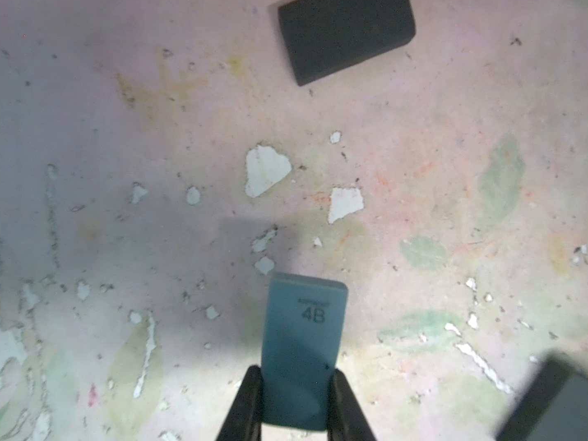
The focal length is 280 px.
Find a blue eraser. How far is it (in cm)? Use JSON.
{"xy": [306, 301], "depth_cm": 8.1}
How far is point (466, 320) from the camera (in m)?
0.117
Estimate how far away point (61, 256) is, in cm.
11.7
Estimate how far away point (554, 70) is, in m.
0.105
